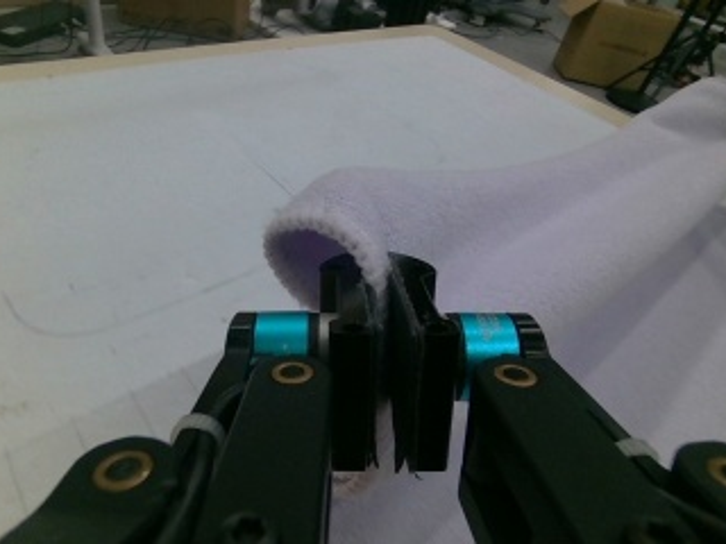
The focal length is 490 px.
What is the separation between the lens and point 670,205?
0.248 meters

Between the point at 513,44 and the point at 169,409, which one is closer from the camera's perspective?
the point at 169,409

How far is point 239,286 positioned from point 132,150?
0.125m

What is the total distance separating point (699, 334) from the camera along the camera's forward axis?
260 mm

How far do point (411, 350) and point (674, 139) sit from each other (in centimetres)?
28.9

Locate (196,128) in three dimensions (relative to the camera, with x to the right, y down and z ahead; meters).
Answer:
(-0.107, -0.092, 0.307)

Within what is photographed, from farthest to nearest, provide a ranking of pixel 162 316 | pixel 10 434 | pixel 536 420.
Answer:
1. pixel 162 316
2. pixel 10 434
3. pixel 536 420

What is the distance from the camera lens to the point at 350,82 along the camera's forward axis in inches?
16.02

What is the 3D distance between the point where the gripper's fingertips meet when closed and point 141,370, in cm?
10.6

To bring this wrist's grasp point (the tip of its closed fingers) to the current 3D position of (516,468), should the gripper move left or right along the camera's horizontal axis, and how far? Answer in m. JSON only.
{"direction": "right", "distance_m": 0.018}

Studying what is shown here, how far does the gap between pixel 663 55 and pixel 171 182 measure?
109.12 inches

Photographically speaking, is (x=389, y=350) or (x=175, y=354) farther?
(x=175, y=354)

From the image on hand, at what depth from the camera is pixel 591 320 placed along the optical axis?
249mm

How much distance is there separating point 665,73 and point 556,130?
2.609m

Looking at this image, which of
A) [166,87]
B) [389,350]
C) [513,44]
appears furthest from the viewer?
[513,44]

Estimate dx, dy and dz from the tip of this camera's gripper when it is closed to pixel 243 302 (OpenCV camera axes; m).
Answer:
(-0.052, 0.006, 0.095)

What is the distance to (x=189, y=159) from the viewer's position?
0.280m

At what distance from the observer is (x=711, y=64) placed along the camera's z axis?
2663 mm

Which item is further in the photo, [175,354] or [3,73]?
[3,73]

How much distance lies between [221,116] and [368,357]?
0.288 m

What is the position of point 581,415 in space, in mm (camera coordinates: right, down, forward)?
(28, 18, 65)

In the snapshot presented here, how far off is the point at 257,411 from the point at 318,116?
316 mm

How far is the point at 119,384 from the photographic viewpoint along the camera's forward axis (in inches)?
6.63

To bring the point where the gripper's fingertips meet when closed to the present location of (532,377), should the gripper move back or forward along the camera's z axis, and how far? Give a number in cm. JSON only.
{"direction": "back", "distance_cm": 4.1}

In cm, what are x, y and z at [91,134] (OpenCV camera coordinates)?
(-16.0, -8.1, 27.8)

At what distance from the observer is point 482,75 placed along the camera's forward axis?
486mm

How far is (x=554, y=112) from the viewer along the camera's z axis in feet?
1.477
